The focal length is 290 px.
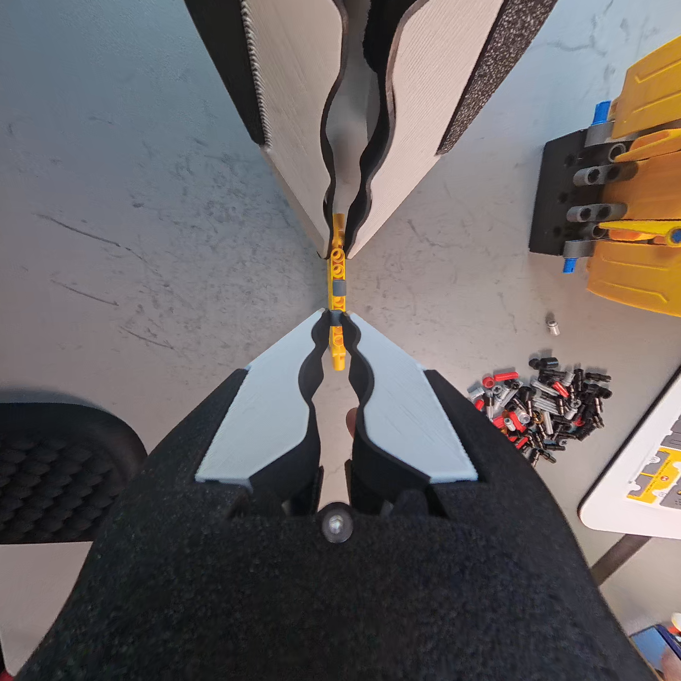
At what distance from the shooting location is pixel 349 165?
15.5 centimetres

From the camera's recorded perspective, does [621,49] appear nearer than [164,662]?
No

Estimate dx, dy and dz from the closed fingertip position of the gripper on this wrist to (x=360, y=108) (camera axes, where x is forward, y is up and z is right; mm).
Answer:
(-7, 104, 10)

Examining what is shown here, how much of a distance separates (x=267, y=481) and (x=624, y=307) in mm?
247

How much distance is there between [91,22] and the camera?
0.130m

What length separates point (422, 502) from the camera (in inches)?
2.29

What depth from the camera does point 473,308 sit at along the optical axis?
188mm

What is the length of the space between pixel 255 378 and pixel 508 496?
7.2 cm

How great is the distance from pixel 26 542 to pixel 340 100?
0.389 m

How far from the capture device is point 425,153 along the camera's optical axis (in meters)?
0.101

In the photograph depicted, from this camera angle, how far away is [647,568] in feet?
1.000

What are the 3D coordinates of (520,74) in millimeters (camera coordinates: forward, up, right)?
(142, 132, 89)

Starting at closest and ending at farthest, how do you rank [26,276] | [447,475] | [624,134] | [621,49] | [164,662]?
1. [164,662]
2. [447,475]
3. [624,134]
4. [621,49]
5. [26,276]

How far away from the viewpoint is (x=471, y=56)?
0.079 metres

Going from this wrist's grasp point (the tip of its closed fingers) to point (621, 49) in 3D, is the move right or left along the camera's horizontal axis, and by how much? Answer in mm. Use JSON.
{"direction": "right", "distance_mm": 136}

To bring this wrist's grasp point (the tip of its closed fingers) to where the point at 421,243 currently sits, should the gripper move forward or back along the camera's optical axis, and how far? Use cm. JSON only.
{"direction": "forward", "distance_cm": 1.9}

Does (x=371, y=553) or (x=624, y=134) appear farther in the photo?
(x=624, y=134)

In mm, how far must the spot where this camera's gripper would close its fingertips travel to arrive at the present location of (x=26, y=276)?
191

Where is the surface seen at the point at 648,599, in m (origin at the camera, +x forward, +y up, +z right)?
(0.329, -0.298, 0.355)

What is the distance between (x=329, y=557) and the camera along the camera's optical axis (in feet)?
0.157

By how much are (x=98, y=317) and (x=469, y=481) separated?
224 millimetres

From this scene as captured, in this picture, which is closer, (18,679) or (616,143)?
(18,679)

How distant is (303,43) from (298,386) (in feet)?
0.301

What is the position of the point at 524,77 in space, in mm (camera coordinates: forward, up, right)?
(142, 131, 91)

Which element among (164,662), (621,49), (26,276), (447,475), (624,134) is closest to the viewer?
(164,662)

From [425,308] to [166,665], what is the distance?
0.181 m

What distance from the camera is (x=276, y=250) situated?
171 millimetres
